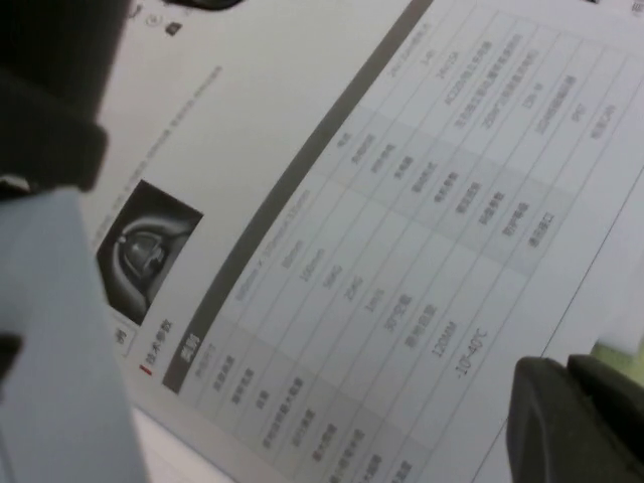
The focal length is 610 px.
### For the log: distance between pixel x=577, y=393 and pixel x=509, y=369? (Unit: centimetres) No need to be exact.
As the crow flies, pixel x=577, y=393 to pixel x=509, y=369 is 9 centimetres.

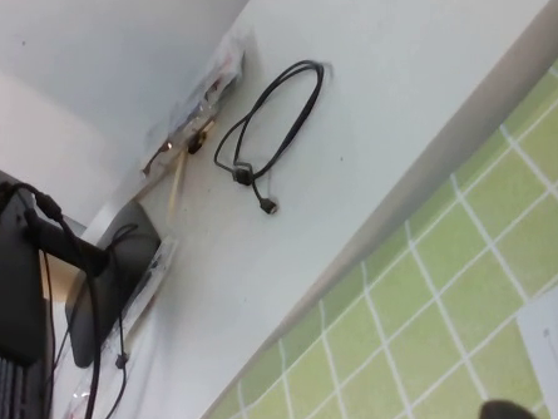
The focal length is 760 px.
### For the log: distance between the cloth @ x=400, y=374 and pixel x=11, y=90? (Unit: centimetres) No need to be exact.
As the crow flies, the cloth @ x=400, y=374 to pixel x=11, y=90 is 104 centimetres.

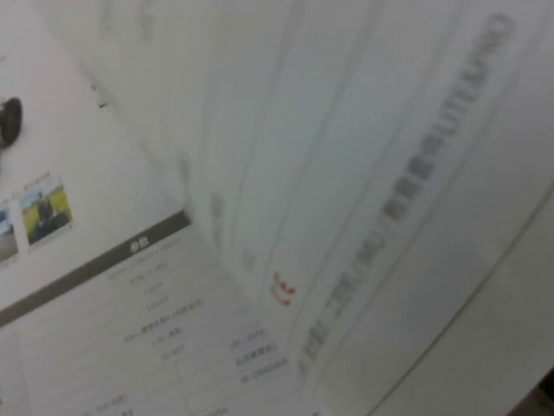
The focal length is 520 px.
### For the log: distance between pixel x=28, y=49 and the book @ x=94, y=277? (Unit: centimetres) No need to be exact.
As the crow flies, pixel x=28, y=49 to the book @ x=94, y=277 is 16 centimetres.

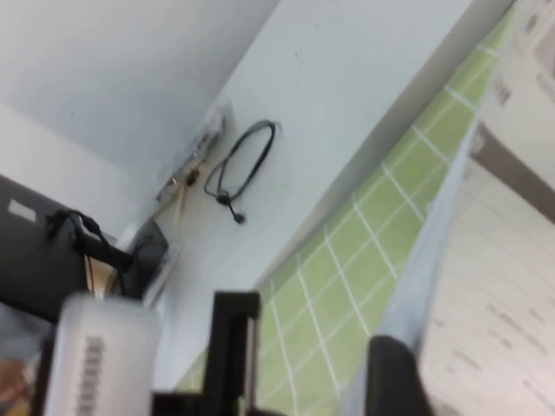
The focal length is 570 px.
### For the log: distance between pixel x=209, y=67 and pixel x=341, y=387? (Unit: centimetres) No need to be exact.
As the crow flies, pixel x=209, y=67 to pixel x=341, y=387 is 97 centimetres.

